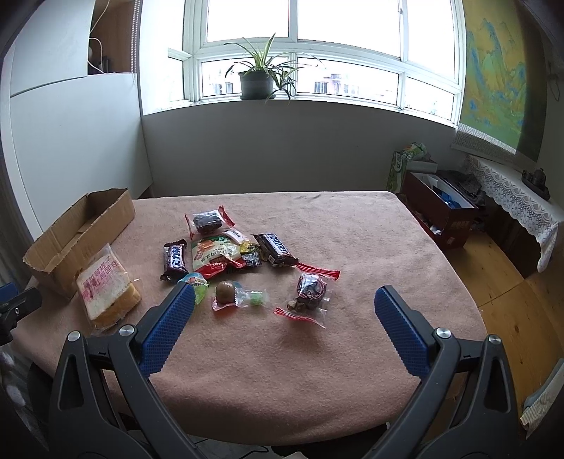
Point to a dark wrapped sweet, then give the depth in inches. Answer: (310, 293), 9 inches
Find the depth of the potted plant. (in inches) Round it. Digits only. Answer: 27
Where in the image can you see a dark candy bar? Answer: (277, 250)
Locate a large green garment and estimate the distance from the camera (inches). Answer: not found
